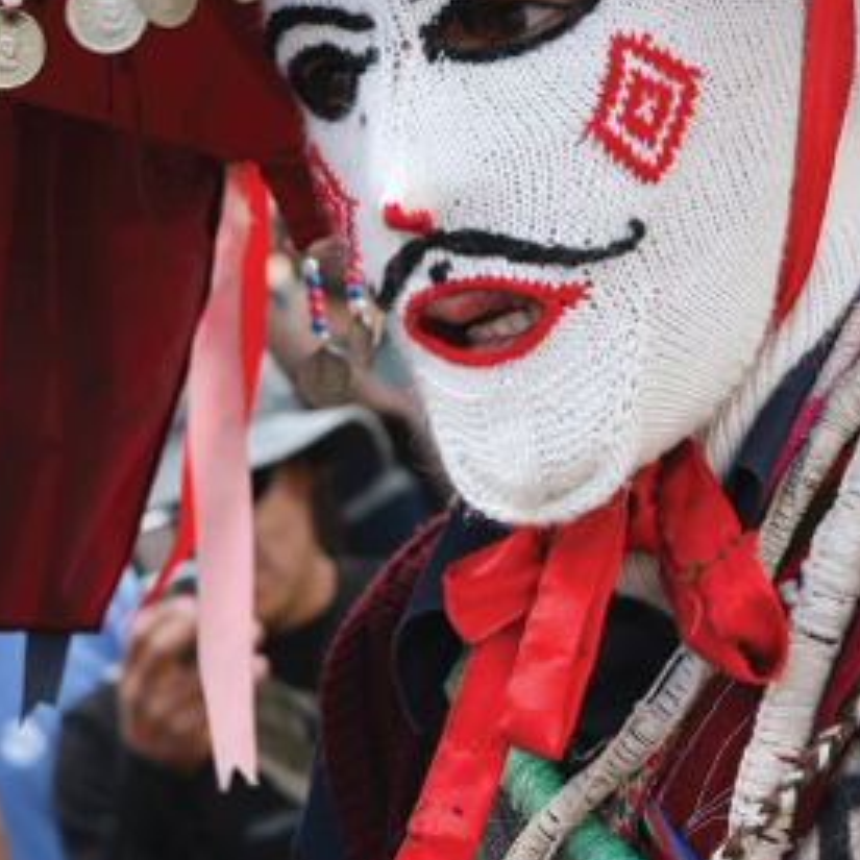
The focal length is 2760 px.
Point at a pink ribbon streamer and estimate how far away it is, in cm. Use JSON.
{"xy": [229, 473], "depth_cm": 100.3}
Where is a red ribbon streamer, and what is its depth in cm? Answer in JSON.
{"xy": [824, 26], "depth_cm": 84.2}
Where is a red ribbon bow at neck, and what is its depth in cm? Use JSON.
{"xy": [555, 658], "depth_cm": 83.9}
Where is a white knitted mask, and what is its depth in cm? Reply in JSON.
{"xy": [592, 132], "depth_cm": 81.2}
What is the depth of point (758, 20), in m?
0.838
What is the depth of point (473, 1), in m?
0.820
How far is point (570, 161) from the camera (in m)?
0.812
